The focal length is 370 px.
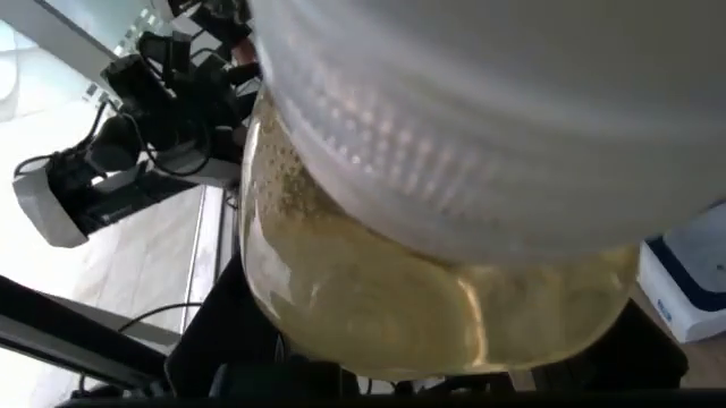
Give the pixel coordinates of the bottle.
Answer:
(455, 296)

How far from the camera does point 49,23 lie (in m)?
2.315
